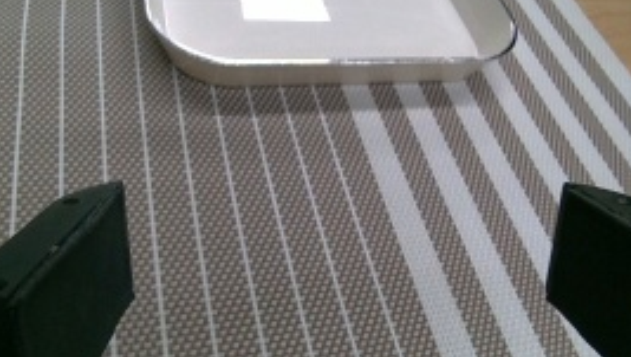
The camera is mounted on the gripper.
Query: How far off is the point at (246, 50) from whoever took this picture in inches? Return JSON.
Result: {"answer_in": 8}
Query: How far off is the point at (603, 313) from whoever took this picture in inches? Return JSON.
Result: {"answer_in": 3}
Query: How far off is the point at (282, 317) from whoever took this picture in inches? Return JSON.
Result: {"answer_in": 6}
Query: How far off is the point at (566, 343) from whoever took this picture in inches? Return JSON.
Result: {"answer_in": 6}
